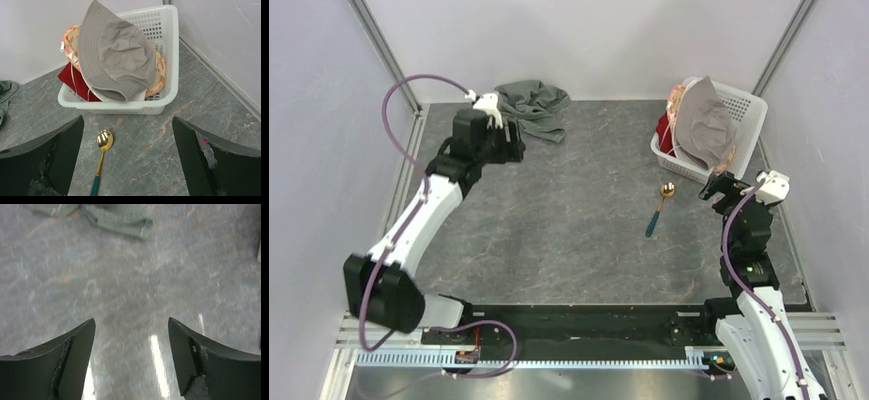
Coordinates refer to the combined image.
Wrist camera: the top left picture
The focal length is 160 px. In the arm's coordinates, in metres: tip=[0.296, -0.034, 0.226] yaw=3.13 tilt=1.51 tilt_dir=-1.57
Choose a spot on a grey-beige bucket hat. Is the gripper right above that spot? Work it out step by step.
Grey-beige bucket hat: pixel (116, 53)
Spot straight below the gripper: (159, 171)
Offset right in the picture ≈ -0.060 m
Offset up in the picture ≈ 0.251 m
Picture right, in the arm's axes = (cos(yaw), sin(yaw)) = (cos(3.13), sin(3.13)) = (-1.000, 0.012)
Picture up, in the arm's axes = (-sin(yaw), cos(yaw)) = (-0.012, -1.000)
Move = offset right × picture right + offset up × picture up = -0.060 × (-1.000, 0.012) + 0.251 × (-0.012, -1.000) = (0.057, -0.252) m
New position = tip + move = (0.296, -0.034) + (0.057, -0.252) = (0.353, -0.286) m
Length of the move = √(0.057² + (-0.252)²) = 0.258 m
Lined up (within 0.02 m)? 0.258 ≥ 0.02, so no
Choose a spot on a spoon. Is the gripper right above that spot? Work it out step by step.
Spoon: pixel (102, 157)
Spot straight below the gripper: (159, 171)
Offset right in the picture ≈ -0.123 m
Offset up in the picture ≈ 0.038 m
Picture right, in the arm's axes = (cos(yaw), sin(yaw)) = (cos(3.13), sin(3.13)) = (-1.000, 0.012)
Picture up, in the arm's axes = (-sin(yaw), cos(yaw)) = (-0.012, -1.000)
Move = offset right × picture right + offset up × picture up = -0.123 × (-1.000, 0.012) + 0.038 × (-0.012, -1.000) = (0.123, -0.039) m
New position = tip + move = (0.296, -0.034) + (0.123, -0.039) = (0.419, -0.073) m
Length of the move = √(0.123² + (-0.039)²) = 0.129 m
Lined up (within 0.02 m)? 0.129 ≥ 0.02, so no
